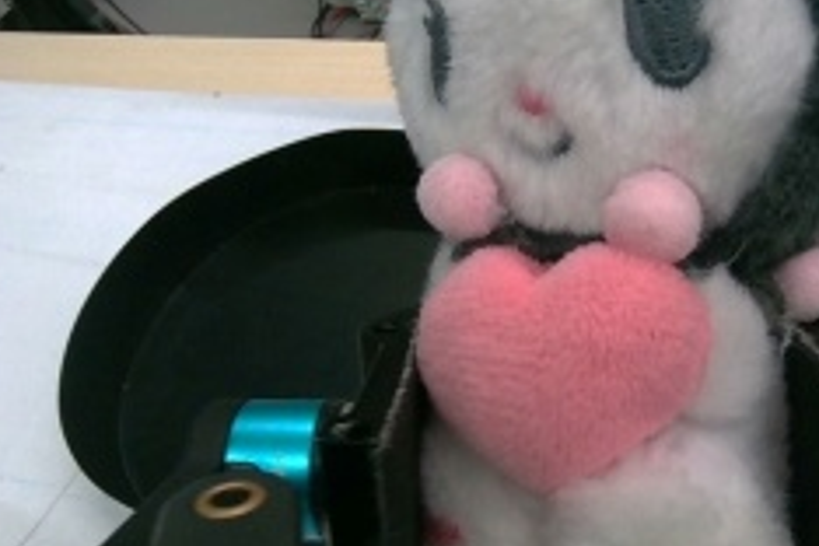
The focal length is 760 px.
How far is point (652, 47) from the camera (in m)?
0.075
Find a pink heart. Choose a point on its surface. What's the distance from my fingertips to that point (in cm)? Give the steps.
Where the fingertips would meet: pixel (577, 379), depth ≈ 11.2 cm
Pink heart: pixel (561, 348), depth ≈ 7.3 cm
Forward = object depth - fingertip depth = 7.3 - 11.2 = -3.9 cm
Right of the fingertips ≈ -0.5 cm
Down from the fingertips ≈ -0.5 cm
Distance = sqrt(forward^2 + right^2 + down^2) = sqrt((-3.9)^2 + (-0.5)^2 + (-0.5)^2) = 4.0 cm
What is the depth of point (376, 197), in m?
0.298
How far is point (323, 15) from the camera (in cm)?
169.9
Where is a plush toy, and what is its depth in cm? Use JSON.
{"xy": [663, 64], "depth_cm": 7.5}
